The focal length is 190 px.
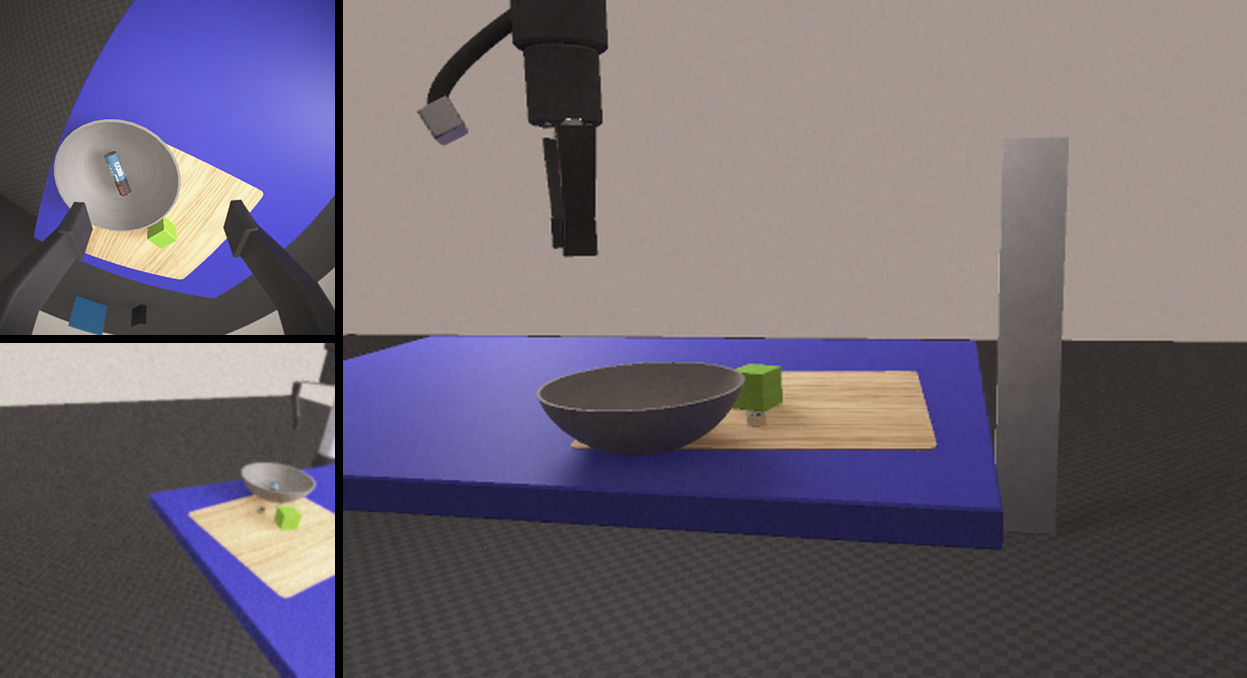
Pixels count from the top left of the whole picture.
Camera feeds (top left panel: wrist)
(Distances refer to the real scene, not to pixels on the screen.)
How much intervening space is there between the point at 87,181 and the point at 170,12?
262mm

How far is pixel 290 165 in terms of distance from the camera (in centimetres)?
29.1

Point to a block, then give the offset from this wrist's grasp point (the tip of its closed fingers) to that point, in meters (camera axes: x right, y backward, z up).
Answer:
(162,233), offset (-0.001, -0.169, -0.072)

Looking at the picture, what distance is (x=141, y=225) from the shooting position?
0.863 feet

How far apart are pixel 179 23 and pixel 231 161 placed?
0.209m

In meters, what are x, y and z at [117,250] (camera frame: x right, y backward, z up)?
(-0.102, -0.354, -0.174)

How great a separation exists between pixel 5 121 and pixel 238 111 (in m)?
1.381

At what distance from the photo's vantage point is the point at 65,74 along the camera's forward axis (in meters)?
0.849

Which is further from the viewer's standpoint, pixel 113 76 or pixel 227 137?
pixel 227 137

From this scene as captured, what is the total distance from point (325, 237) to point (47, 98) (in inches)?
127.01

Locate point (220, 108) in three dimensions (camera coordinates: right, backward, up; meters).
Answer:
(0.074, -0.241, 0.080)

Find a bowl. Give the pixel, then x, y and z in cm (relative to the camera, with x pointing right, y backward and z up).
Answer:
(137, 165), at (-4.2, -26.5, 0.3)

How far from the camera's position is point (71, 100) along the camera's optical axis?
920 mm

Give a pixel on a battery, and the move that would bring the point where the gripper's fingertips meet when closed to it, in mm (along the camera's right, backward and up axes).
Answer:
(117, 173), offset (-62, -131, 24)

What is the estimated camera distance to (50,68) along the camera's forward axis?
818 mm

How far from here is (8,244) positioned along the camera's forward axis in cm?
92.4

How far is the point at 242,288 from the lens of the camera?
202.8 cm

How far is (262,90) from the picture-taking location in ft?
0.759
